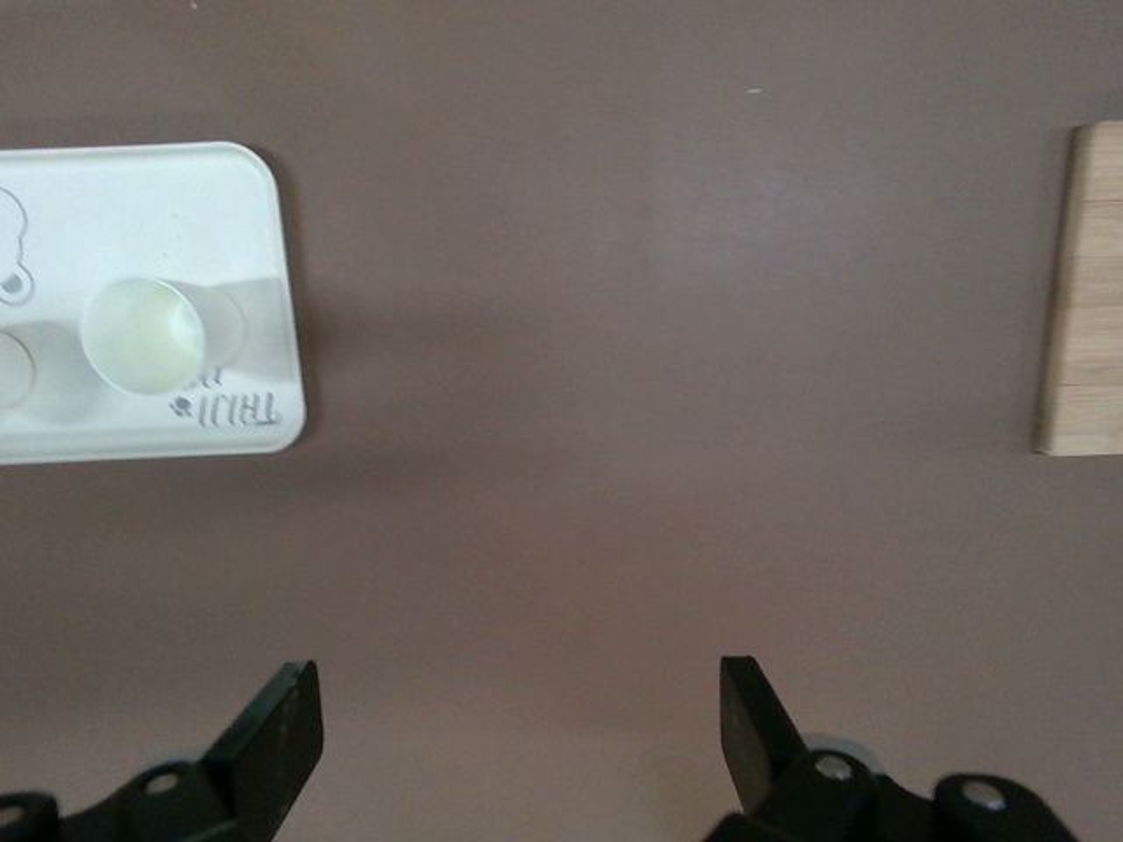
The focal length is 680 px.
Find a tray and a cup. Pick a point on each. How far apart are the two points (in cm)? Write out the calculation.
Tray: at (195, 195), depth: about 47.7 cm
Cup: at (146, 335), depth: about 45.9 cm
Offset across the image: about 10.5 cm
Depth offset = 47.7 - 45.9 = 1.8 cm
Total distance = sqrt(offset across the image^2 + depth offset^2) = sqrt(10.5^2 + 1.8^2) = 10.7 cm
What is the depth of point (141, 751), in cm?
58.2
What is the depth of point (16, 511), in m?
0.53
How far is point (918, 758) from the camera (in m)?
0.59
